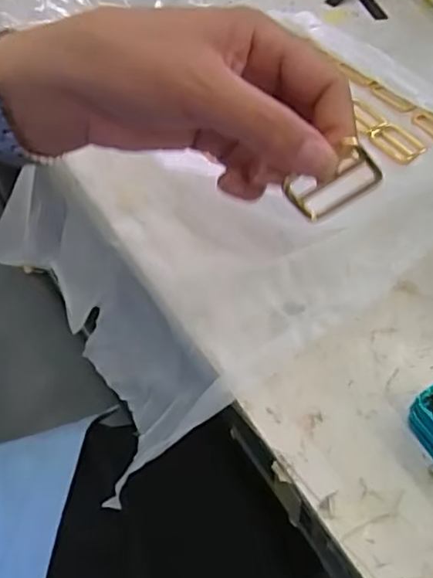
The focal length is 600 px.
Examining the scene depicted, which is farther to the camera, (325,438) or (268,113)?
(325,438)

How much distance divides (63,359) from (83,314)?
2.922 ft

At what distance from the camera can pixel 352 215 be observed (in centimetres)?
43.1

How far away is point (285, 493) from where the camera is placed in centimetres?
36.4

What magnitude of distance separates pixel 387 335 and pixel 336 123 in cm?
15.8

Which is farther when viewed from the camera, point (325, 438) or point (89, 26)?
point (325, 438)

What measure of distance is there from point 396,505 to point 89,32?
278 mm

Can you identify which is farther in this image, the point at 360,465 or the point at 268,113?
the point at 360,465

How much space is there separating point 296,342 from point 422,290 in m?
0.105

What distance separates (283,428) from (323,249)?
128 millimetres

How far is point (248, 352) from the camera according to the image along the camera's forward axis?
14.22 inches

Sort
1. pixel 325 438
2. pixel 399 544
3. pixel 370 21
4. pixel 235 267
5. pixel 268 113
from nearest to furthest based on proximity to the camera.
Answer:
pixel 268 113 < pixel 399 544 < pixel 325 438 < pixel 235 267 < pixel 370 21

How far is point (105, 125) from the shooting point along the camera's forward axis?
285 millimetres

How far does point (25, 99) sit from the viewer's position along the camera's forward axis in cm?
27.7

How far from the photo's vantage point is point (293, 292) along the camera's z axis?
386 millimetres

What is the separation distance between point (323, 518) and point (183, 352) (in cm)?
13.4

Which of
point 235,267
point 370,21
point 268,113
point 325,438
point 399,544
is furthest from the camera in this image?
point 370,21

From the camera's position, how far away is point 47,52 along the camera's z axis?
26.9cm

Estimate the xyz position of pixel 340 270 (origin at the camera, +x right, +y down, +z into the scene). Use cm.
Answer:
(8.3, -1.3, 39.4)

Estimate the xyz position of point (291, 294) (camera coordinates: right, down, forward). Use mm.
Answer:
(49, 4, 386)

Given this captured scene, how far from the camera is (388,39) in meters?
0.594

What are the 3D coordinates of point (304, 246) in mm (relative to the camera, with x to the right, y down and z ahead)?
(61, -29, 407)

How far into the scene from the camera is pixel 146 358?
1.416 feet
